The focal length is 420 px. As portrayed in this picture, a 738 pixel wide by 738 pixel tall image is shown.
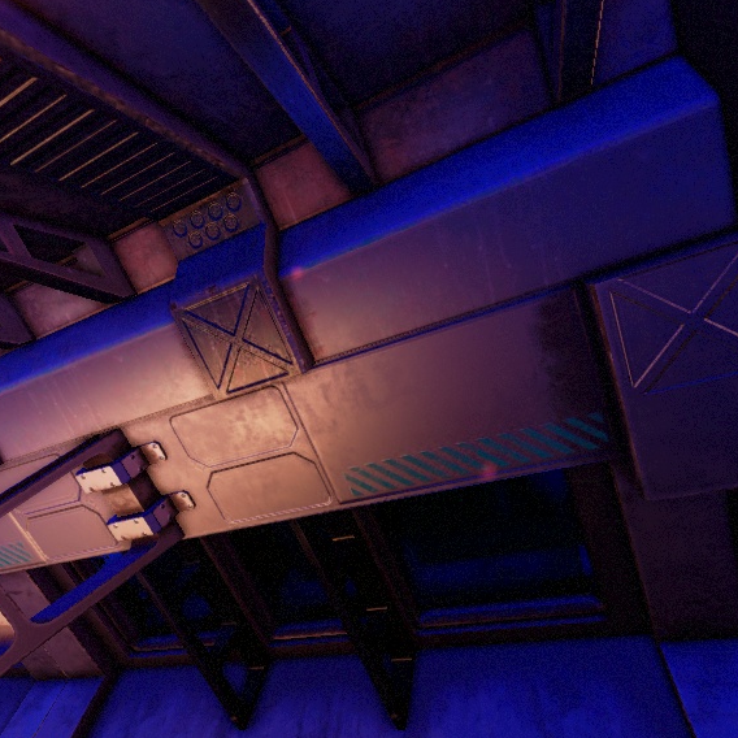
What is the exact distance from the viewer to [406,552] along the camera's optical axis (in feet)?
9.01

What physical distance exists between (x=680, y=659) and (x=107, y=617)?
4.06 m

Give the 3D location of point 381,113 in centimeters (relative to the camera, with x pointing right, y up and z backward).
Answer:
(4, 84, -135)

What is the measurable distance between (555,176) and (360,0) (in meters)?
0.67

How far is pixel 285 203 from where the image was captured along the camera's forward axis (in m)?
1.53

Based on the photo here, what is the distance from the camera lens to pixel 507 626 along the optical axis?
2559 mm

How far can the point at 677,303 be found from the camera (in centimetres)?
110

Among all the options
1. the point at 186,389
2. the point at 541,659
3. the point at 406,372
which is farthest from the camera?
the point at 541,659

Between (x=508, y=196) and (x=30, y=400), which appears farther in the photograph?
(x=30, y=400)

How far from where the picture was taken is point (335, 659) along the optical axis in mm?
2983

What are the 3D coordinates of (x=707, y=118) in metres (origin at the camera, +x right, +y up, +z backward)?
(0.87, 0.65, -1.03)

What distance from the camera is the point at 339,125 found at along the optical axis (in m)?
1.13

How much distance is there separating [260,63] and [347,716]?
132 inches

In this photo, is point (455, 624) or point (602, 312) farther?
point (455, 624)

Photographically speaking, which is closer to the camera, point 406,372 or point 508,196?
point 508,196

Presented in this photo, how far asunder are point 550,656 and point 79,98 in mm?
3235

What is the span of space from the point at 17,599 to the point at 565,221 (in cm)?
467

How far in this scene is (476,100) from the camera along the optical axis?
50.2 inches

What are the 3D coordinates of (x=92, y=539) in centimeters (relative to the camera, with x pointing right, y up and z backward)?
(-147, -90, -227)

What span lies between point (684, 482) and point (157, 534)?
2.11m

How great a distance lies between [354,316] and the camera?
1.45 meters

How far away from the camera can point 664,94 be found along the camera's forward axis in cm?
108

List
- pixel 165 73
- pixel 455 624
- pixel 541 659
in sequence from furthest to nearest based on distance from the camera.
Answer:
pixel 455 624
pixel 541 659
pixel 165 73
